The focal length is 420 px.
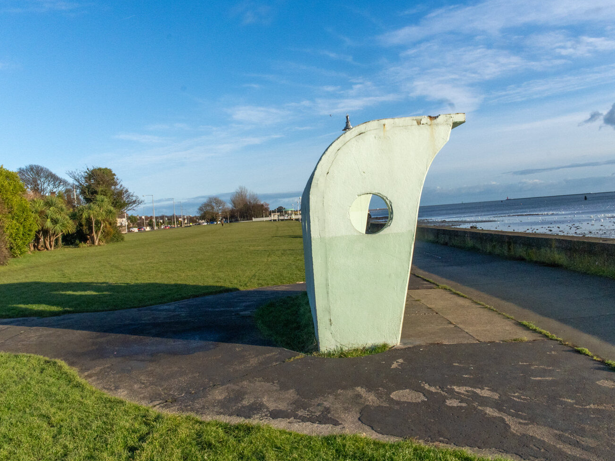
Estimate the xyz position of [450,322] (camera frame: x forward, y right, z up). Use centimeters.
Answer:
(603, 202, -130)

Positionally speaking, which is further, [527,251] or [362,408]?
[527,251]

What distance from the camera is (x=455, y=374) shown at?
420cm

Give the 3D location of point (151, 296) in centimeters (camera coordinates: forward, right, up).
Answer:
(977, -362, -153)

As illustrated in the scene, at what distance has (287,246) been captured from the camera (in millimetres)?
23449

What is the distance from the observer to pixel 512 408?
3.46 metres

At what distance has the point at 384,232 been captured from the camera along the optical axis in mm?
4842

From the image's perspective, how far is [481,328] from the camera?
566 centimetres

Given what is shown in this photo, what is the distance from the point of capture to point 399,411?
3501mm

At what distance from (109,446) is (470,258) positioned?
11.8m

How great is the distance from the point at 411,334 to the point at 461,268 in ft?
21.0

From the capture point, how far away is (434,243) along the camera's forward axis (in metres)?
18.4

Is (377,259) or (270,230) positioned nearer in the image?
(377,259)

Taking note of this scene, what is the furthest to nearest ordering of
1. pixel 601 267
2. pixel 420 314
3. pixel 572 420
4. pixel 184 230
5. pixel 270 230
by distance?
1. pixel 184 230
2. pixel 270 230
3. pixel 601 267
4. pixel 420 314
5. pixel 572 420

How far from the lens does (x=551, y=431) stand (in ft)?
10.2

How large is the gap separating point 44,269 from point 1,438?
1676 cm

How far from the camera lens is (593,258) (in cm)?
878

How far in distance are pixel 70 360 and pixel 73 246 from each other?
35239 mm

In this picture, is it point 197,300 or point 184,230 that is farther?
point 184,230

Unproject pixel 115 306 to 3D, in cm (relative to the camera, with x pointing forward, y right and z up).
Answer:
(879, -403, -159)

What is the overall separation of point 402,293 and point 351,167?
157 centimetres

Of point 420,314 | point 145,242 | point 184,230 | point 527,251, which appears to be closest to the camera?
point 420,314

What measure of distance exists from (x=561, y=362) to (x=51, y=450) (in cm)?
463
